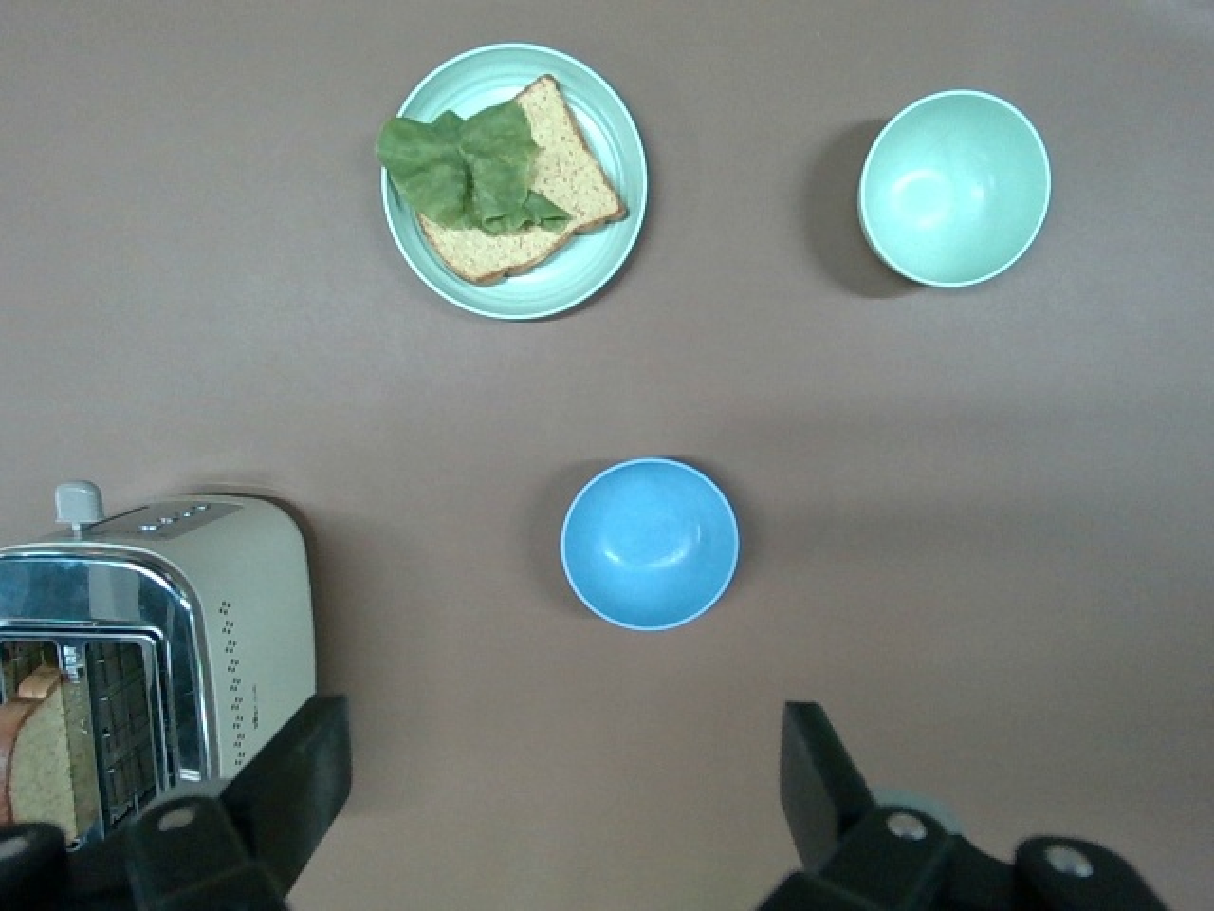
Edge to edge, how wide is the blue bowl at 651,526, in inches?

Maybe 5.4 inches.

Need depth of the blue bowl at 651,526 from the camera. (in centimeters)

It's about 60.2 centimeters away.

